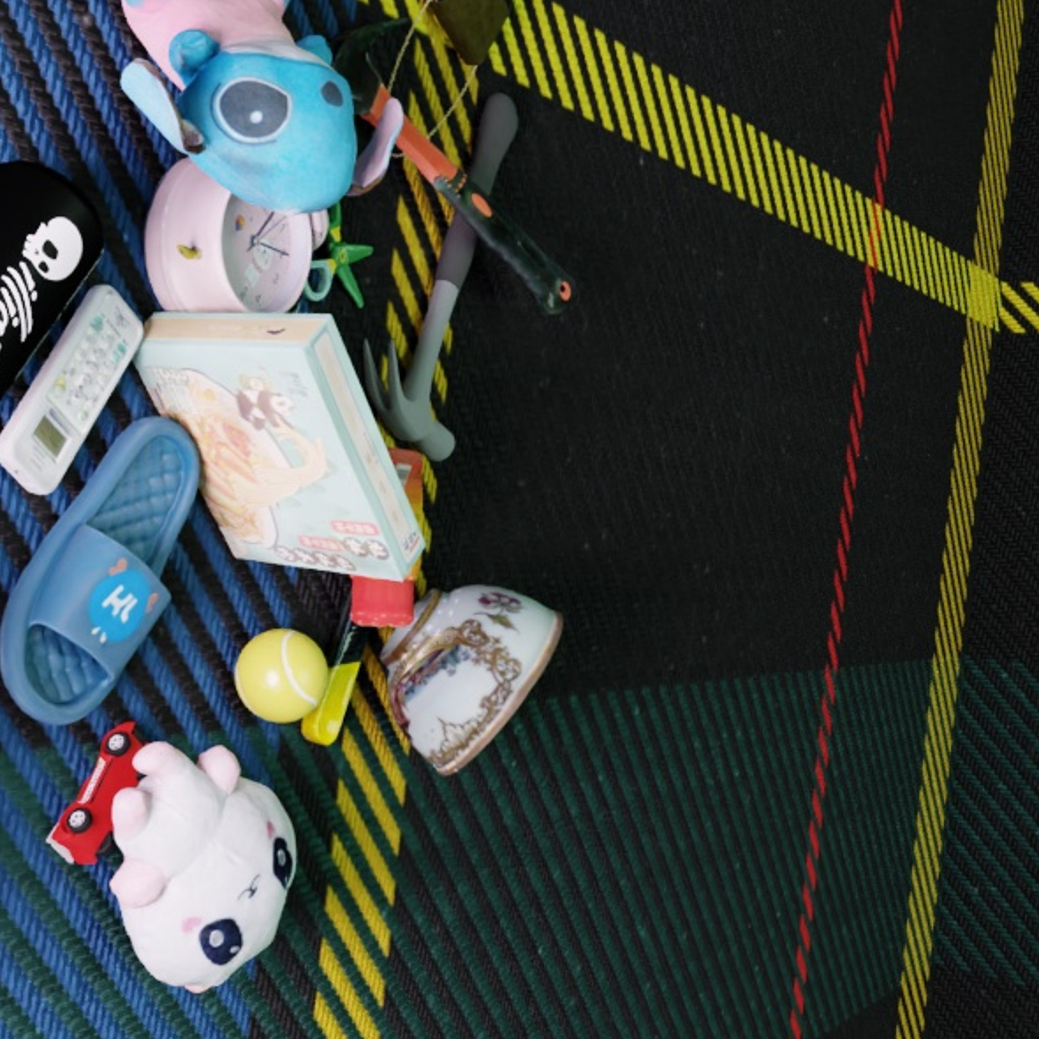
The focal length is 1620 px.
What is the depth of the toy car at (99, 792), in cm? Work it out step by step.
Edge pixels: (136, 724), (66, 860)
Real span ≈ 9.8 cm
Span in the image = √((136 - 66)² + (860 - 724)²) = 153 px
Distance from the camera = focal length · real span / span in the image = 1620 · 9.8 / 153 = 103.8 cm
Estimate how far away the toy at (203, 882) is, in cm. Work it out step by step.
Edge pixels: (204, 750), (204, 992)
Real span ≈ 15.5 cm
Span in the image = 992 - 750 = 242 px
Distance from the camera = focal length · real span / span in the image = 1620 · 15.5 / 242 = 103.8 cm
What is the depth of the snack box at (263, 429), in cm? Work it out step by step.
Edge pixels: (149, 319), (410, 575)
Real span ≈ 23.8 cm
Span in the image = √((410 - 149)² + (575 - 319)²) = 366 px
Distance from the camera = focal length · real span / span in the image = 1620 · 23.8 / 366 = 105.3 cm
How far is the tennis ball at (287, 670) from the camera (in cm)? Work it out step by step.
Edge pixels: (234, 676), (329, 676)
Real span ≈ 6.7 cm
Span in the image = 329 - 234 = 95 px
Distance from the camera = focal length · real span / span in the image = 1620 · 6.7 / 95 = 114.3 cm
